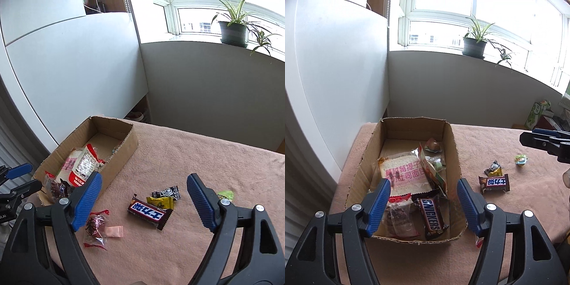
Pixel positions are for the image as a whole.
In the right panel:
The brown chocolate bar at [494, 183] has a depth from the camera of 24.6 centimetres.
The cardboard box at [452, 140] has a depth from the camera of 26.9 centimetres.
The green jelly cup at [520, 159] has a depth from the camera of 30.6 centimetres.
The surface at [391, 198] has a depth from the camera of 16.5 centimetres.
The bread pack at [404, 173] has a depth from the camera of 22.3 centimetres.
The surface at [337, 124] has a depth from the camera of 24.9 centimetres.
